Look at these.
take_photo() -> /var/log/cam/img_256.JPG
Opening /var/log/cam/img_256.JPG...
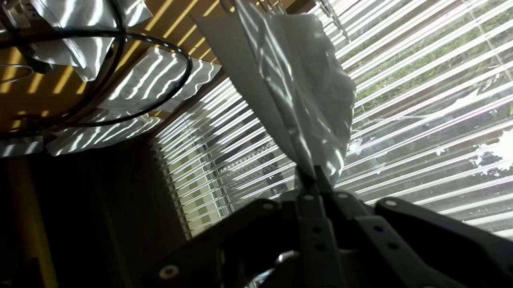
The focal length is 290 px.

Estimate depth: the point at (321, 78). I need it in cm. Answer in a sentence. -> The distance between the lens and the point at (321, 78) is 16.6 cm.
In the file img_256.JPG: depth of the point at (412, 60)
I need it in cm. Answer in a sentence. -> The range from the camera to the point at (412, 60) is 41.6 cm.
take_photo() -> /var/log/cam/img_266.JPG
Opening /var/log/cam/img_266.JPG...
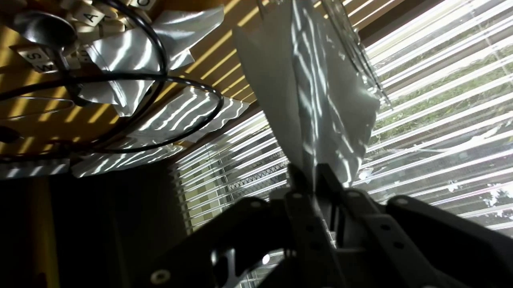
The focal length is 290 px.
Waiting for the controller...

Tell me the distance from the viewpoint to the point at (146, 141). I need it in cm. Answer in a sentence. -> The photo places the point at (146, 141) at a depth of 55.6 cm.
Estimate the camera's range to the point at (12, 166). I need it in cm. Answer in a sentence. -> The photo places the point at (12, 166) at a depth of 48.4 cm.
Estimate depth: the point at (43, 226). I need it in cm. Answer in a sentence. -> Measured from the camera, the point at (43, 226) is 80.2 cm away.
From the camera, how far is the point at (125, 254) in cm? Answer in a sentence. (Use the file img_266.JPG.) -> The point at (125, 254) lies at roughly 90.5 cm from the camera.
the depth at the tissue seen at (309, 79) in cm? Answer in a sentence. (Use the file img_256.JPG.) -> The distance between the camera and the tissue seen at (309, 79) comes out to 16.4 cm.
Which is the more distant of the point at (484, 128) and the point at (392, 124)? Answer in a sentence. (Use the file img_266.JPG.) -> As for the point at (484, 128) and the point at (392, 124), the farther away is the point at (392, 124).
